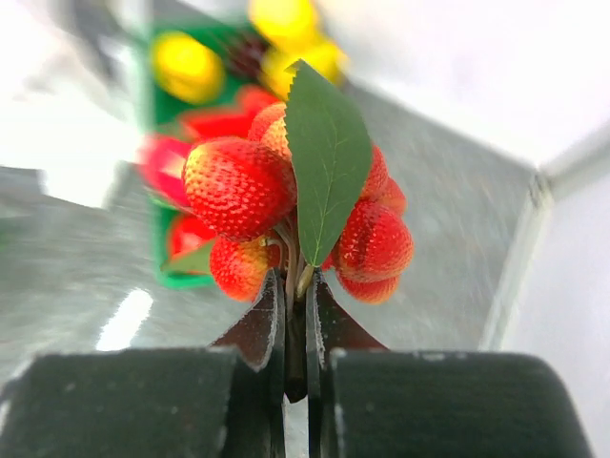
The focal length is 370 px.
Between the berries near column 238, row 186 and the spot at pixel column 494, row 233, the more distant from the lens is the spot at pixel column 494, row 233.
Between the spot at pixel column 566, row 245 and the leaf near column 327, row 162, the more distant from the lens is the spot at pixel column 566, row 245.
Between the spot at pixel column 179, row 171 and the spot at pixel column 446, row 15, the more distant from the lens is the spot at pixel column 446, row 15.
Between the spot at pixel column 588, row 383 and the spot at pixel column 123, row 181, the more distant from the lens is the spot at pixel column 123, row 181.
